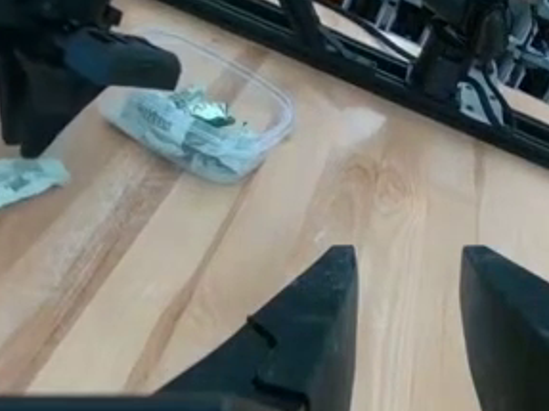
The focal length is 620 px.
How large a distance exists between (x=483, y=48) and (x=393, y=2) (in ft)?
5.48

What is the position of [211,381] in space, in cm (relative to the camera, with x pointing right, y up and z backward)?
(-0.6, -1.7, -6.3)

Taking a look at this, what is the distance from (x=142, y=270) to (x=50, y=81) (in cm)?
12.2

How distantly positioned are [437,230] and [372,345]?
0.15m

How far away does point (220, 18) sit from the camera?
64.1 cm

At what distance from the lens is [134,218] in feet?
1.32

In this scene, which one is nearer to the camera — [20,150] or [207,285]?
[207,285]

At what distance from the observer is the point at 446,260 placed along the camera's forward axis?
18.37 inches

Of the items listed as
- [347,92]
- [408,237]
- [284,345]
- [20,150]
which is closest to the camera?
[284,345]

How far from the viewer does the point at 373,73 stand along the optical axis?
2.078ft

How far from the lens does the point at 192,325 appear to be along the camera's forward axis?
354 mm

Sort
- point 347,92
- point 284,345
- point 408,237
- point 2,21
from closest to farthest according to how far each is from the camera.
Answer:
point 284,345 → point 2,21 → point 408,237 → point 347,92

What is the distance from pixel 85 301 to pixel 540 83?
7.146ft

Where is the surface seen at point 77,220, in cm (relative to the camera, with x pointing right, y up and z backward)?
(-11.6, -0.8, -38.7)

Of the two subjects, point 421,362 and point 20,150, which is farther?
point 20,150

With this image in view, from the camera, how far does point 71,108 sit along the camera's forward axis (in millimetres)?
389

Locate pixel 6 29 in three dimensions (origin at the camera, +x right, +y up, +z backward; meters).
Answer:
(-0.151, 0.101, -0.364)

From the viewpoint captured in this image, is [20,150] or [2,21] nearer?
[2,21]

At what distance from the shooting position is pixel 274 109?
551 millimetres

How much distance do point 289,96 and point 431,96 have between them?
0.16m

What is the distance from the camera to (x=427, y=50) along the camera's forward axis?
63.0 cm

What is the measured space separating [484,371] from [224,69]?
0.52m

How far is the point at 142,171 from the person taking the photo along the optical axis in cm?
43.9
